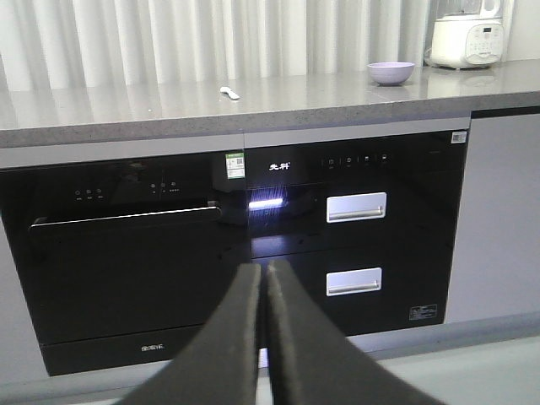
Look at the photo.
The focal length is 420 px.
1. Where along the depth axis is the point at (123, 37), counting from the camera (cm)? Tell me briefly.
Estimated at 146.9 centimeters.
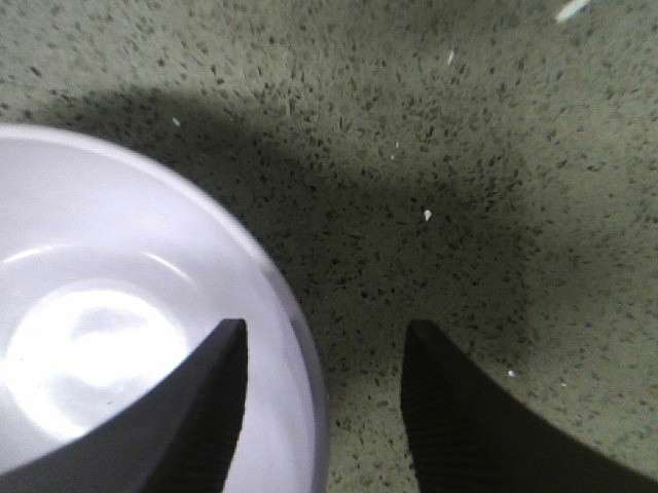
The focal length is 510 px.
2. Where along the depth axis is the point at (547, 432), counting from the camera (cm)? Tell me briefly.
Estimated at 7.4 centimeters.
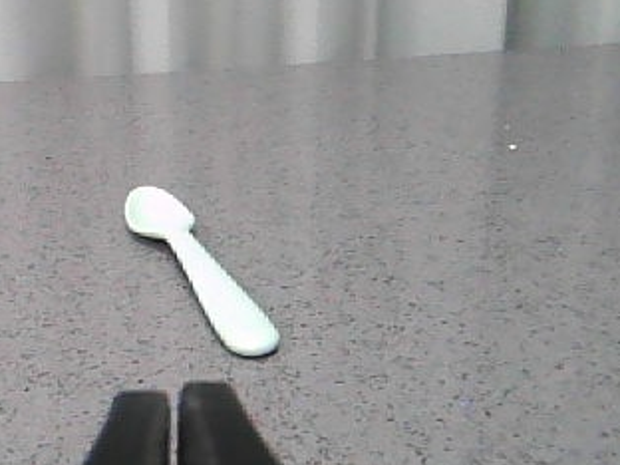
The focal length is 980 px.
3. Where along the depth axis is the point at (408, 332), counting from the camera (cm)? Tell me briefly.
Estimated at 39.4 centimeters.
